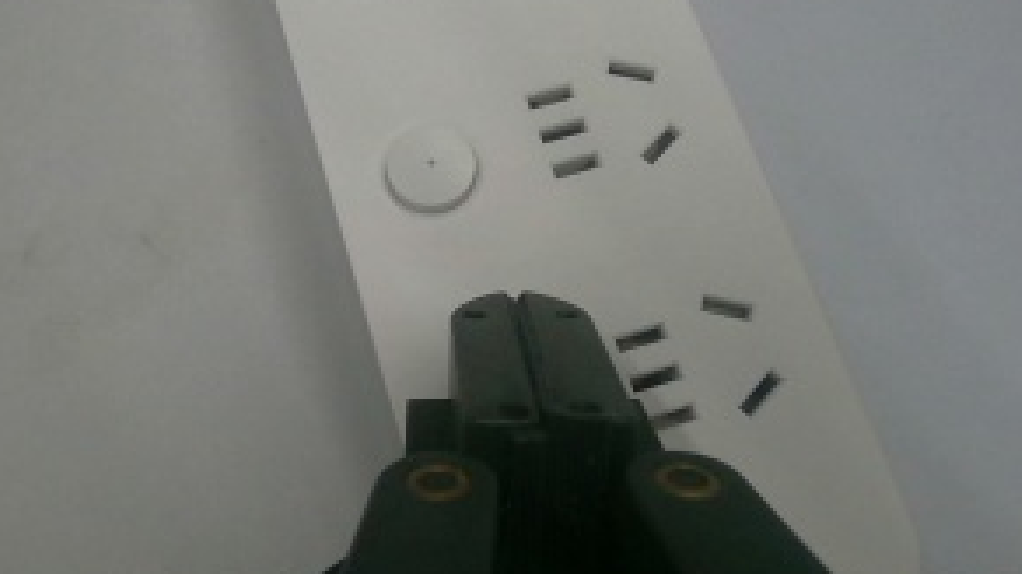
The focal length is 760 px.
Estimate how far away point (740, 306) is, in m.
0.115
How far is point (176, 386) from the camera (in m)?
0.145
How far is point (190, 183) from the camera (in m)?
0.154
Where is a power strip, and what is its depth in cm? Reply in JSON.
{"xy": [540, 166], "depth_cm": 12.1}
